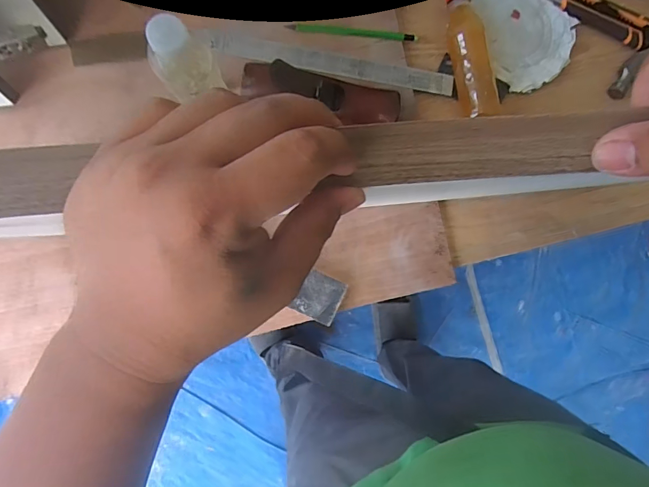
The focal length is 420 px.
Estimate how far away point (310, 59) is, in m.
0.544
